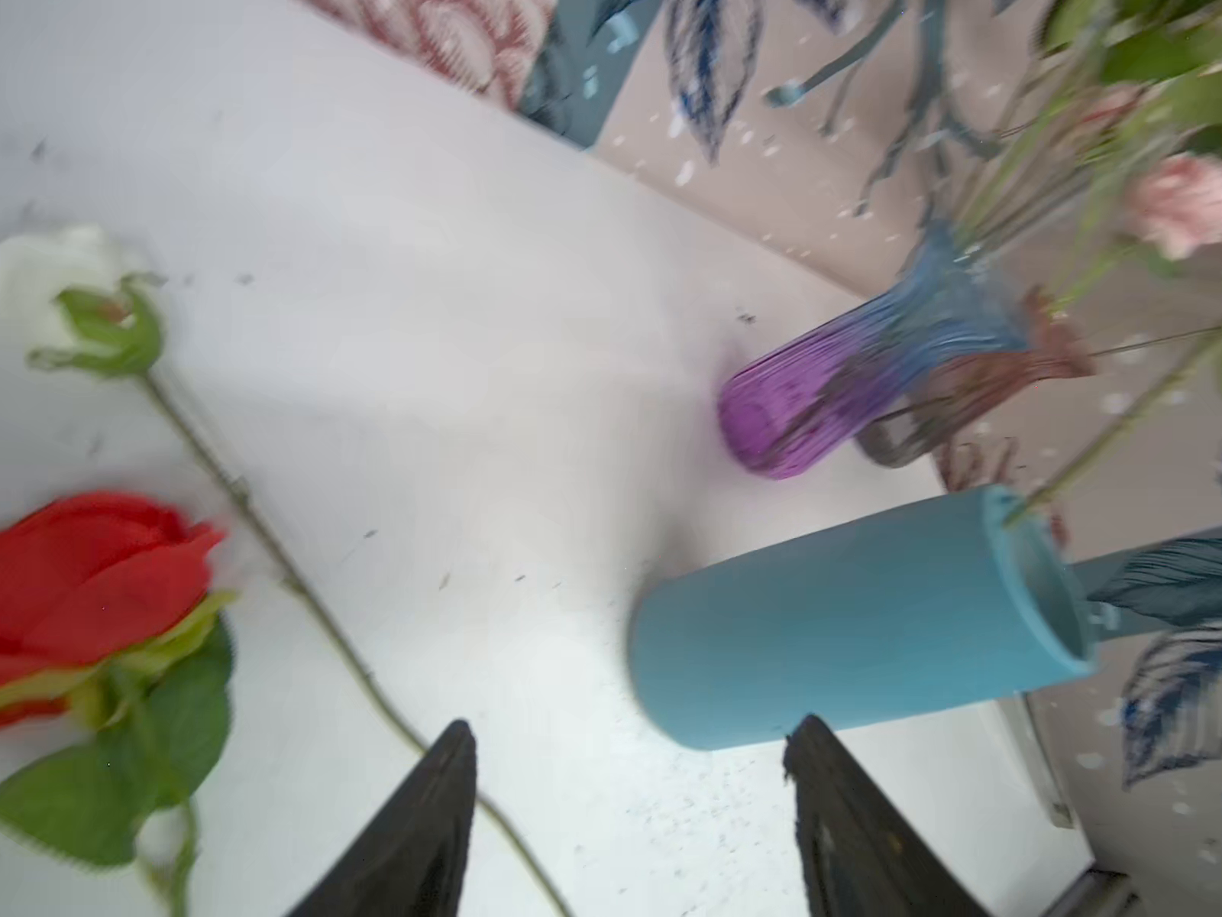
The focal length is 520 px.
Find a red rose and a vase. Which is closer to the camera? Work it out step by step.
Red rose: at (41, 597), depth ≈ 16.5 cm
Vase: at (917, 609), depth ≈ 19.9 cm
Depths: 16.5 < 19.9
Closer to the camera: red rose
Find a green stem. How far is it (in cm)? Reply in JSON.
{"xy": [295, 581], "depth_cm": 24.3}
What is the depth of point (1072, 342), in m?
0.498
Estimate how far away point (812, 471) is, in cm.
53.7
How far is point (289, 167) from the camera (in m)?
0.332
